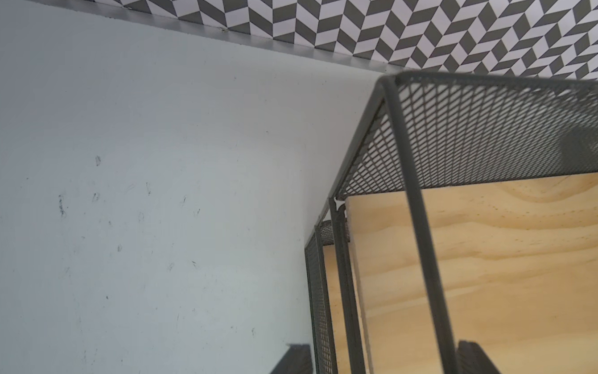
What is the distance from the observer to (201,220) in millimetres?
306

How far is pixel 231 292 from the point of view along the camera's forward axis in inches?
11.51

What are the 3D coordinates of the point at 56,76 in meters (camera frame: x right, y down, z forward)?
(-0.217, -0.096, 0.328)

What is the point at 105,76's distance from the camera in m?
0.333

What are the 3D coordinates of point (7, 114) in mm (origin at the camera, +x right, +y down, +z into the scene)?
(-242, -60, 315)

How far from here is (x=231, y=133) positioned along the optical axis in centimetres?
33.1

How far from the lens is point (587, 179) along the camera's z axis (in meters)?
0.177

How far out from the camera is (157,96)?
0.333 metres

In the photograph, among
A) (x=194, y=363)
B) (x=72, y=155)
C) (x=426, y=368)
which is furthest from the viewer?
(x=72, y=155)

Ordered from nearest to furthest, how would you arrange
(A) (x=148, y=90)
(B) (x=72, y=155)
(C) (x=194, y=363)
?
(C) (x=194, y=363)
(B) (x=72, y=155)
(A) (x=148, y=90)

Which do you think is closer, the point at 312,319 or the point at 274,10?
the point at 312,319

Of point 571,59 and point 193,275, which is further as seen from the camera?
point 571,59

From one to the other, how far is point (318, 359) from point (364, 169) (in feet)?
0.647

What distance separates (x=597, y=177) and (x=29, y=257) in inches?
17.28

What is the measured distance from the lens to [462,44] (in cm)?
34.9

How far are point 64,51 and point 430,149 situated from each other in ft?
1.195

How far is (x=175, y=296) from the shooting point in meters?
0.288

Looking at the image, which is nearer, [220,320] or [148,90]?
[220,320]

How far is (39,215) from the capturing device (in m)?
0.296

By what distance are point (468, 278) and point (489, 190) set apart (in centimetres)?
5.4

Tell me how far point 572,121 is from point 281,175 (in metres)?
0.254

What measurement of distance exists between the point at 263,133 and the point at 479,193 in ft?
0.750

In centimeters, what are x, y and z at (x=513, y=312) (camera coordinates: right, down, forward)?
(12.2, 6.8, 15.2)
